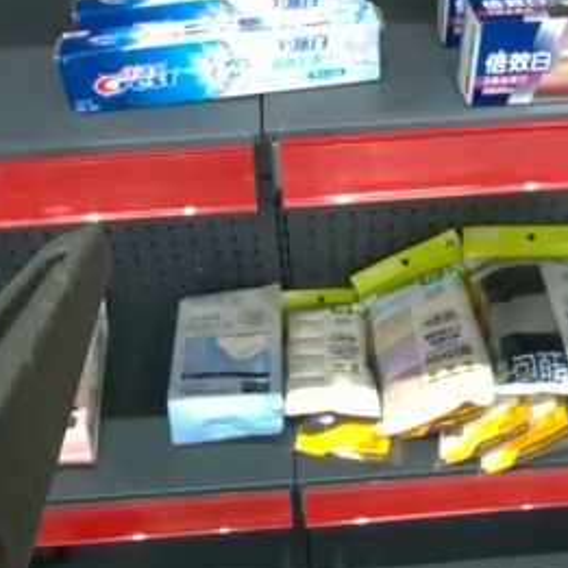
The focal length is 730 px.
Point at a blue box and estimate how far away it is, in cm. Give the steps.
Pixel: (146, 66)
Opposite edges: (61, 75), (379, 38)
Size in pixels = √((379 - 61)² + (75 - 38)²) = 320 px
Actual size ≈ 19.5 cm
Depth = focal length · actual size / size in pixels = 730 · 19.5 / 320 = 44.5 cm
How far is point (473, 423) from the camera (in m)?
0.730
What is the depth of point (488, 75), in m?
0.426
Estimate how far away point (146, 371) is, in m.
0.838
